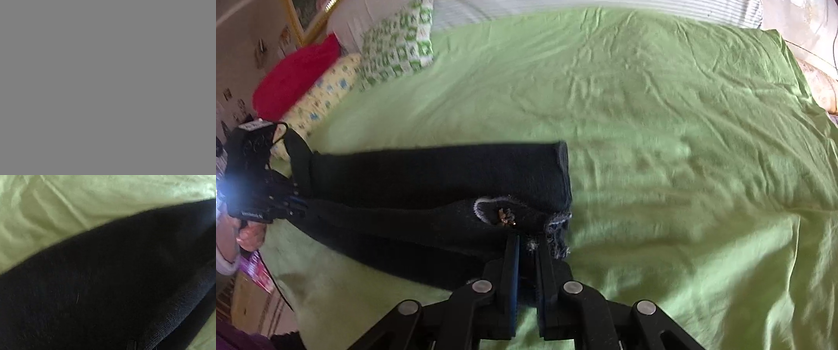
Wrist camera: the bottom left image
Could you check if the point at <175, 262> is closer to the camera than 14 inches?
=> Yes.
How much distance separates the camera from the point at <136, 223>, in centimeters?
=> Around 19.4 centimeters.
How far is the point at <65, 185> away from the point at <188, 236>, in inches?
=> Around 7.5 inches.
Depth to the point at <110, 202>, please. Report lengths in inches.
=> Around 9.5 inches.
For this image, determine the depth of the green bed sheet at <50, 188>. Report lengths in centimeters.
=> Around 25.3 centimeters.
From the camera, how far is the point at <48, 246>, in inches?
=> Around 7.5 inches.
